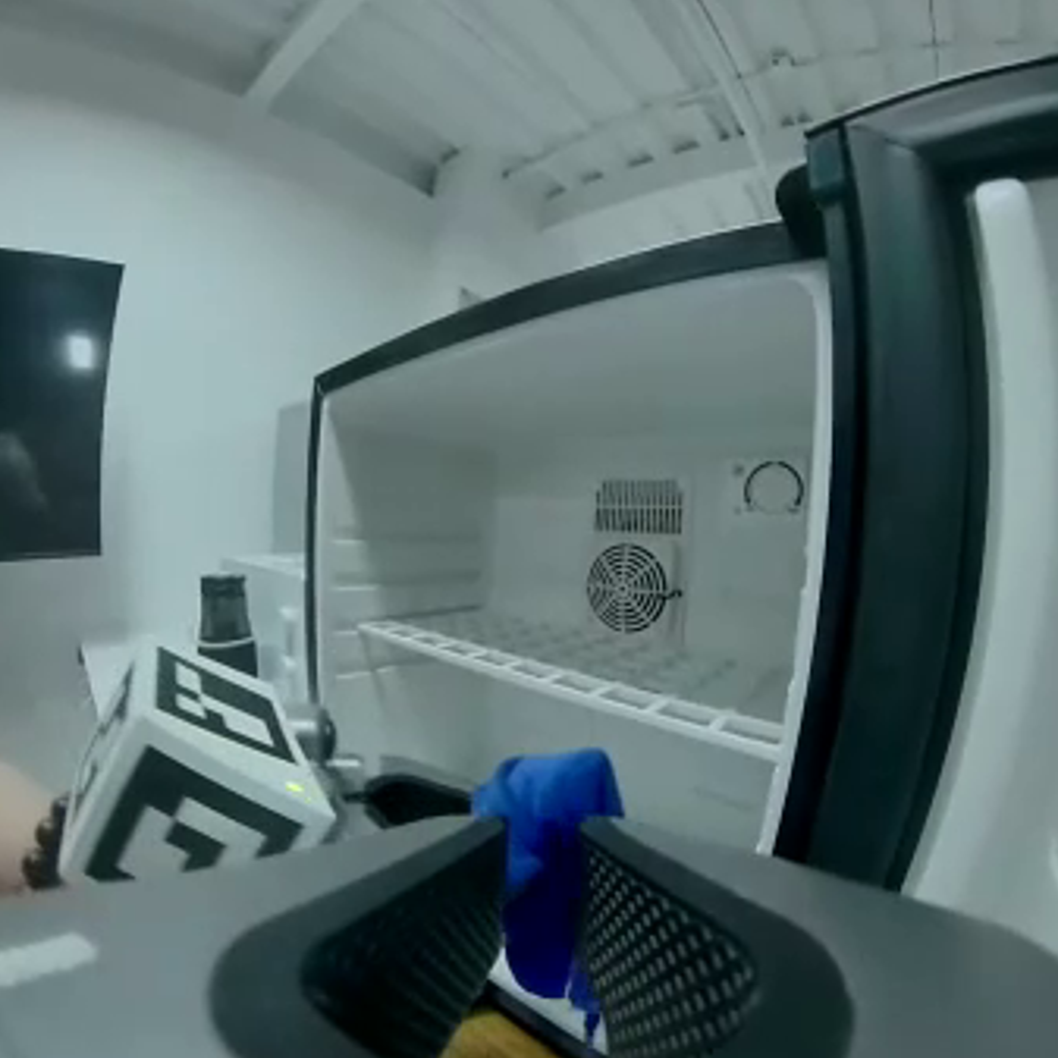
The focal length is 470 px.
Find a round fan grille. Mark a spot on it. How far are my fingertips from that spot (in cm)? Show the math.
Where the fingertips would meet: pixel (516, 809), depth: about 10.7 cm
Round fan grille: pixel (632, 588), depth: about 42.0 cm
Forward = object depth - fingertip depth = 42.0 - 10.7 = 31.3 cm
Right of the fingertips: about 8.4 cm
Down from the fingertips: about -5.1 cm
Straight-line distance = sqrt(forward^2 + right^2 + down^2) = sqrt(31.3^2 + 8.4^2 + (-5.1)^2) = 32.8 cm
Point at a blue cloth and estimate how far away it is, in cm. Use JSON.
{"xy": [547, 905], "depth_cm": 9.4}
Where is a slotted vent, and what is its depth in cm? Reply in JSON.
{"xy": [632, 503], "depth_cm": 43.1}
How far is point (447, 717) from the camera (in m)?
0.51
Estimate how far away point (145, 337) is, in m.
1.16
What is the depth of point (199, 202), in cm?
117.8
